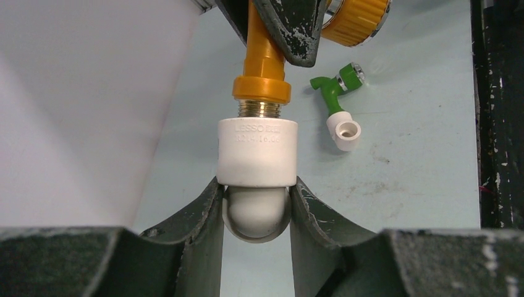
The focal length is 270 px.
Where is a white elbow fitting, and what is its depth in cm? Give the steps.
Position in the image: (344, 128)
Opposite edges: (335, 113), (355, 148)
Size in pixels = sqrt((355 - 335)^2 + (148 - 113)^2) = 40 px
Physical size ≈ 5.8 cm
Depth = focal length * physical size / size in pixels = 270 * 5.8 / 40 = 39.1 cm
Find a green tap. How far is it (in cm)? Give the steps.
Position in the image: (348, 80)
Opposite edges: (322, 97), (363, 80)
Size in pixels = sqrt((363 - 322)^2 + (97 - 80)^2) = 44 px
Physical size ≈ 6.5 cm
Depth = focal length * physical size / size in pixels = 270 * 6.5 / 44 = 39.9 cm
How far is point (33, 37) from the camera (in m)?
0.561
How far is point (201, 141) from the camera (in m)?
0.632
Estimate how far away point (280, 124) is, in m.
0.114
